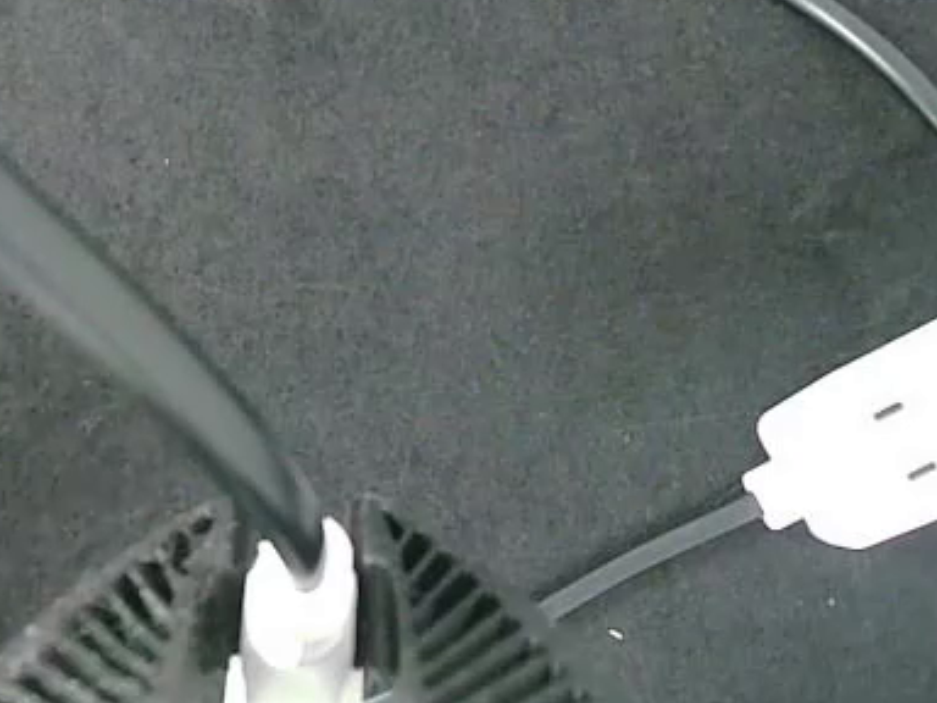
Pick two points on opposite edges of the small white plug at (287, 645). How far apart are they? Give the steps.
Real size ~ 1.2 cm
Edges: (240, 645), (355, 645)
Size in the image = 355 - 240 = 115 px
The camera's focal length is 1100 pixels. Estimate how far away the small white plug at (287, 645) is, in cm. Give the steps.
Distance from the camera = focal length * real size / size in the image = 1100 * 1.2 / 115 = 11.5 cm
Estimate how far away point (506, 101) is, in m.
0.22
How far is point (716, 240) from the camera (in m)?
0.21
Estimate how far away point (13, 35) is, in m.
0.23
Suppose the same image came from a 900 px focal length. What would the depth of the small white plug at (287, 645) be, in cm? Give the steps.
Distance from the camera = focal length * real size / size in the image = 900 * 1.2 / 115 = 9.4 cm
